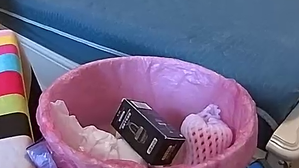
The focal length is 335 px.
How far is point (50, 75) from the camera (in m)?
1.315
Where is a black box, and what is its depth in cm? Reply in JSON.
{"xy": [149, 133], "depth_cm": 37.0}
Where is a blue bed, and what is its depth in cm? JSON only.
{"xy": [202, 6], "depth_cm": 118.9}
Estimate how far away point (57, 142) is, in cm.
28.9
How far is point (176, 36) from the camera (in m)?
0.913
